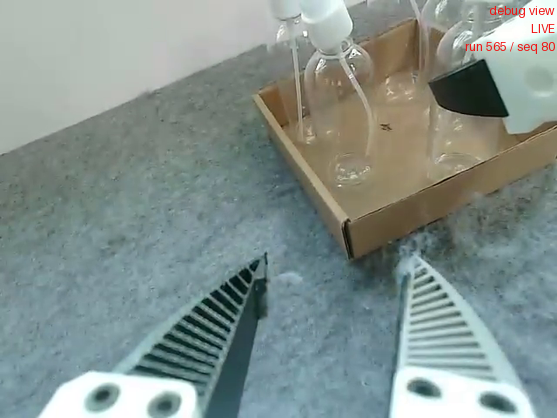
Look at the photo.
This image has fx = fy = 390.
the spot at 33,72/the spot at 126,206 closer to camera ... The spot at 126,206.
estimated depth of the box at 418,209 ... 23cm.
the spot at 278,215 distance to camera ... 28cm.
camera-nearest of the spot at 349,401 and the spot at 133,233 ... The spot at 349,401.
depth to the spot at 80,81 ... 40cm.
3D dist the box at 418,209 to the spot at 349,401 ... 11cm.
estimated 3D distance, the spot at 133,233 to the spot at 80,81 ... 20cm.
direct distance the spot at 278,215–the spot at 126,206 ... 13cm.
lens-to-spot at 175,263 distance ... 28cm.
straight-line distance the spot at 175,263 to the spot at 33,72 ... 26cm.
